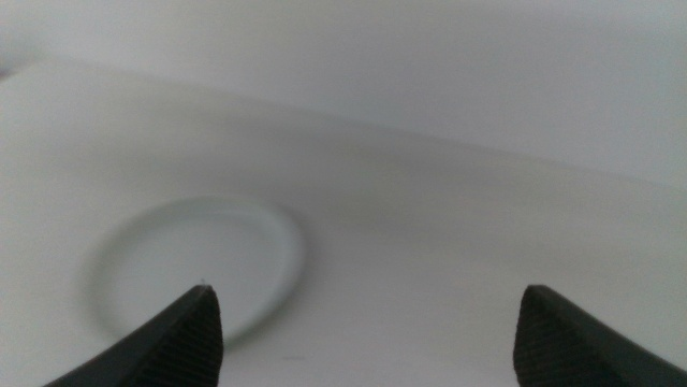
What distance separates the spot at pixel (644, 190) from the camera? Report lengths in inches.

Around 22.9 in.

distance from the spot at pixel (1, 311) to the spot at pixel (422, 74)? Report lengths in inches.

Around 19.4 in.

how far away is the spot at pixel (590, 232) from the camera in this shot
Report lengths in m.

Around 0.528 m.

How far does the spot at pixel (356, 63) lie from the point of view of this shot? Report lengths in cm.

Around 60.9 cm.

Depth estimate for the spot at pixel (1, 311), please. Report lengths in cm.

Around 42.2 cm.

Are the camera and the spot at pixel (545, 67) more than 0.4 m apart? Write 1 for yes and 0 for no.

1

